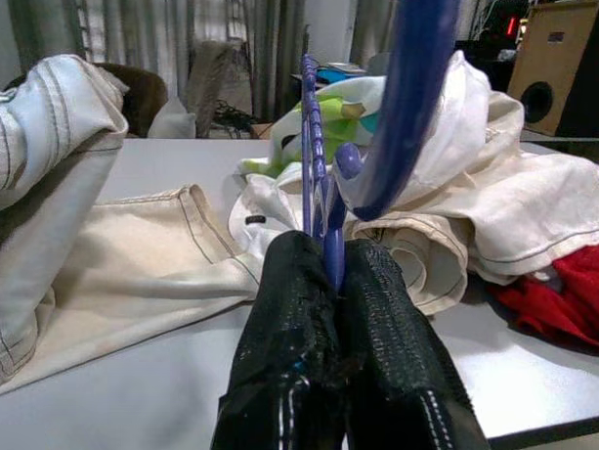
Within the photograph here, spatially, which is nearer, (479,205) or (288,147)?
(479,205)

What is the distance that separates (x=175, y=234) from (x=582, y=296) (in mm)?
366

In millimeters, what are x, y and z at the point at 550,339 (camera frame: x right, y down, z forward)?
(194, 89, 309)

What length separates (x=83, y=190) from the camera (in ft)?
0.760

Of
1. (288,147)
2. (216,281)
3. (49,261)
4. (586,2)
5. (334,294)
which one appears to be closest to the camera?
(334,294)

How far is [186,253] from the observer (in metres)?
0.380

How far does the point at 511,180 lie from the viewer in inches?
14.00

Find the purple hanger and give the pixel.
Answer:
[314, 182]

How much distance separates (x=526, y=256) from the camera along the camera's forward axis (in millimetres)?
307

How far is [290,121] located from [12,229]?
0.298 metres

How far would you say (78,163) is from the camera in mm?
225

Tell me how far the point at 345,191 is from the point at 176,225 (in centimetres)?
38.5

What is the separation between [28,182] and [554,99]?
1.209 meters

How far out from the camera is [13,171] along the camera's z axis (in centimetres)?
19.5

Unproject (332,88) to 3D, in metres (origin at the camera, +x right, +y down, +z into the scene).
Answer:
(0.034, -0.141, 0.409)

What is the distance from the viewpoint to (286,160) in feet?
1.596

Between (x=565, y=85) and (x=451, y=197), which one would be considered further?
(x=565, y=85)

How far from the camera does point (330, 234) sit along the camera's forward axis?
0.285 feet
